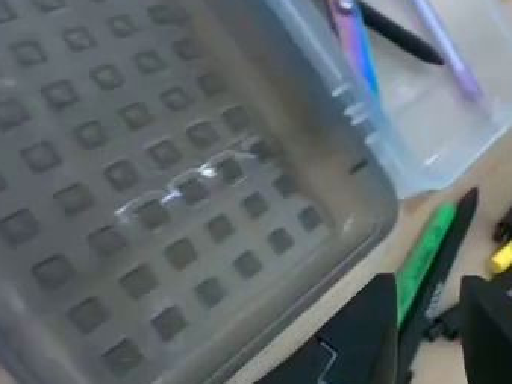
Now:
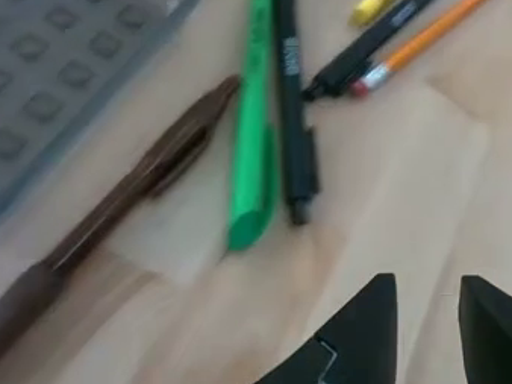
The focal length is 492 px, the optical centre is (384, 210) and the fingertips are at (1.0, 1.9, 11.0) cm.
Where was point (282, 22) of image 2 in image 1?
[439, 265]
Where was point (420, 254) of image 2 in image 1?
out of view
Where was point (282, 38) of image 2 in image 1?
[433, 282]
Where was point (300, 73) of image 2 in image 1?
[431, 316]
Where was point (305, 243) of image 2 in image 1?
out of view
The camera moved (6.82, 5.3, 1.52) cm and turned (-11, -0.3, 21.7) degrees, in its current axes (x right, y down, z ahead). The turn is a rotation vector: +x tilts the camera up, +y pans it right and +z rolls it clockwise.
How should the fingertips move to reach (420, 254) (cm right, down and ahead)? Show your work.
Same point in image 1: out of view, so can't triangulate
Depth ≈ 21.6 cm
Right of the camera = (x - centre x) * depth / focal length = (420 - 384) * 21.6 / 492 = 1.6 cm
Down from the camera = (y - centre y) * depth / focal length = (254 - 210) * 21.6 / 492 = 1.9 cm
From the fingertips = (right, down, depth) - fingertips = (1.6, 1.9, 21.6) - (1.0, 1.9, 11.0) = (0.6, 0.0, 10.6) cm
Would the fingertips close on that exact spot? no
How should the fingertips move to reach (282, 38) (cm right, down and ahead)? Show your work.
Same point in image 1: (433, 282)
Lens distortion: small
Corrected for the turn = (433, 282) rotated by (11, 0.3, -21.7) degrees = (441, 166)
Disparity in x = 441 - 282 = 159 px
Pixels from centre = 441 - 384 = 57 px
Depth = (focal length * move right - pixels from centre * move ahead) / disparity = (492 * 6.82 - 57 * 1.52) / 159 = (3355.44 - 86.64) / 159 = 3268.8 / 159 = 20.6 cm
Right of the camera = (x - centre x) * depth / focal length = (282 - 384) * 20.6 / 492 = -4.3 cm
Down from the camera = (y - centre y) * depth / focal length = (38 - 210) * 20.6 / 492 = -7.2 cm
From the fingertips = (right, down, depth) - fingertips = (-4.3, -7.2, 20.6) - (1.0, 1.9, 11.0) = (-5.3, -9.1, 9.6) cm
Would the fingertips close on that exact spot? no
